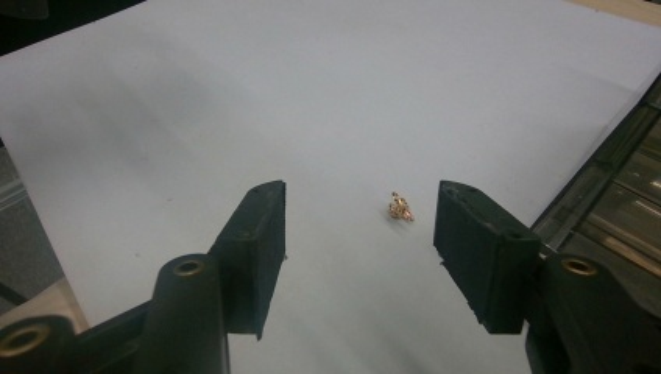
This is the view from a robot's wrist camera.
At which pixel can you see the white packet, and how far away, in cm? I don't see the white packet anywhere in the frame.
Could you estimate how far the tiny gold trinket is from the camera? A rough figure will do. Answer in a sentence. Its depth is about 22 cm.
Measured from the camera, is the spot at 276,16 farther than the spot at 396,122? yep
